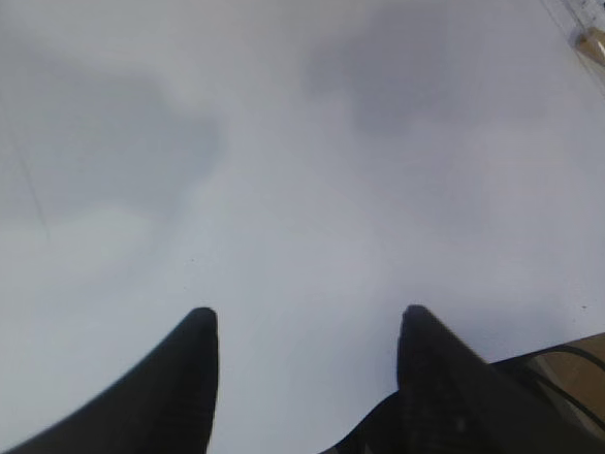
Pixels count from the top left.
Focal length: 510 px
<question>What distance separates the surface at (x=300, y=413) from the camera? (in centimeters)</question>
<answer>28.6 cm</answer>
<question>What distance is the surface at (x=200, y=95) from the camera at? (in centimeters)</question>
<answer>24.6 cm</answer>
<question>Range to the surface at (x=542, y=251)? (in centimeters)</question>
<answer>29.9 cm</answer>
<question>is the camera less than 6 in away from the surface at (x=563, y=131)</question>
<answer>no</answer>
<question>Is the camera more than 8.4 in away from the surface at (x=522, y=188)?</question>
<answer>yes</answer>
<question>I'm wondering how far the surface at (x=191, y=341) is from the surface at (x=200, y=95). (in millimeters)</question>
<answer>172 mm</answer>
